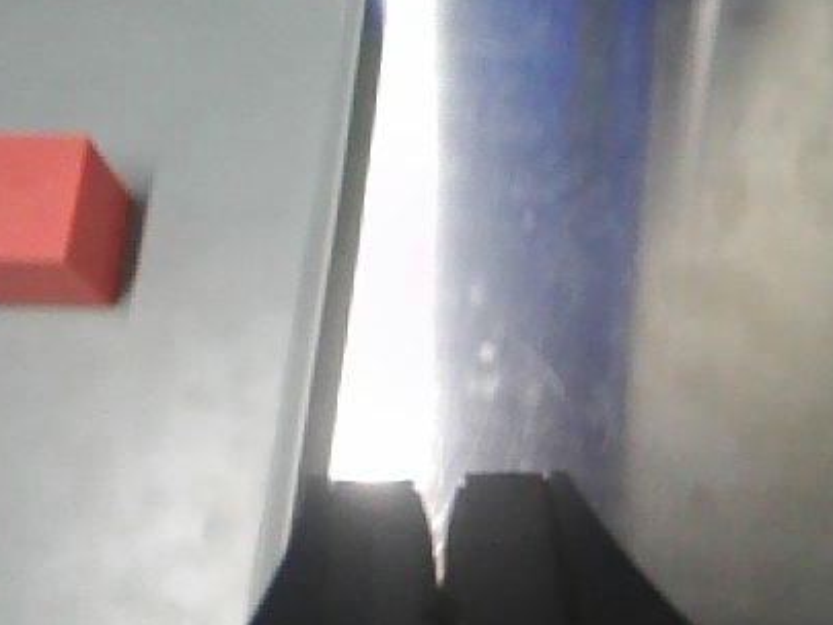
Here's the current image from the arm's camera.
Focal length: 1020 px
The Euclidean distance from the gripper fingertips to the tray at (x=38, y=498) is 6.8 inches.
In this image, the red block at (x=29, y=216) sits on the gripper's left.
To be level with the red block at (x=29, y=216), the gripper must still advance 5.3 inches.
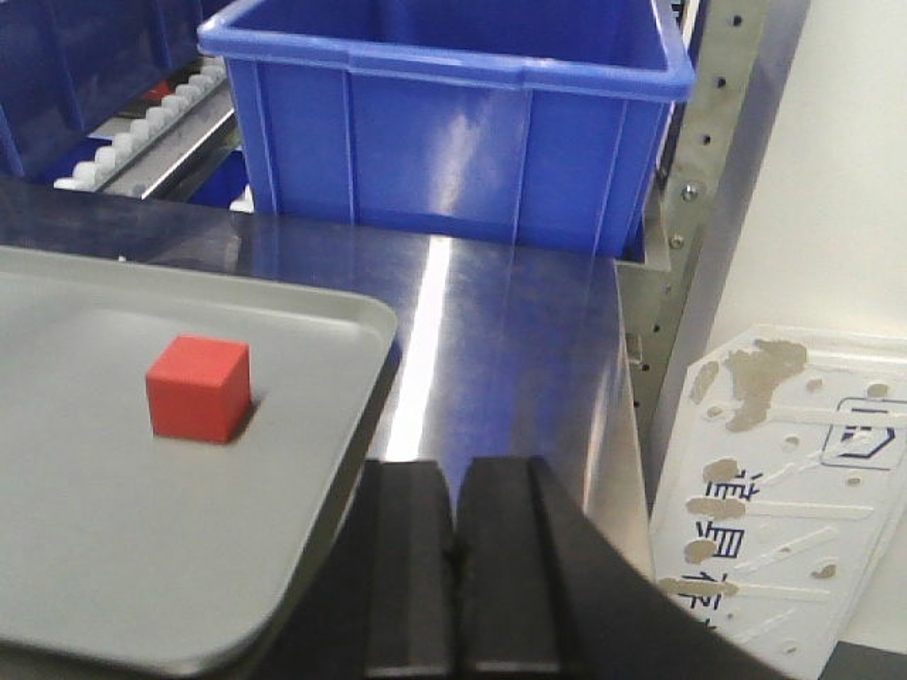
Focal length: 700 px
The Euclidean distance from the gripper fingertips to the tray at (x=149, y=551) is 8.2 inches.
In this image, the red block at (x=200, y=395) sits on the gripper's left.
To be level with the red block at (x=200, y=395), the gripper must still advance 7.2 inches.
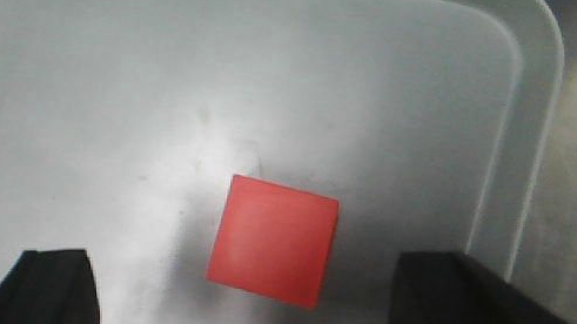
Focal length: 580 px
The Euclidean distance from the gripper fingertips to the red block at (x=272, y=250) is 2.4 inches.
